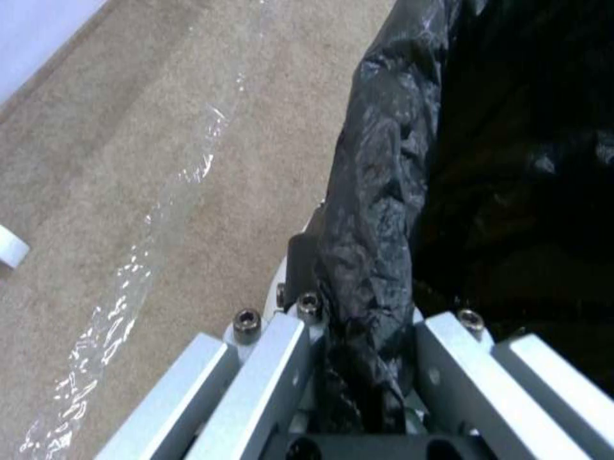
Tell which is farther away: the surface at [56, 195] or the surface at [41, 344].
That would be the surface at [56, 195].
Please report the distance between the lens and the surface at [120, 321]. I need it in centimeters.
37.6 cm, roughly.
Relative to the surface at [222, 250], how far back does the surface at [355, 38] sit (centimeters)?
That's about 21.8 cm.
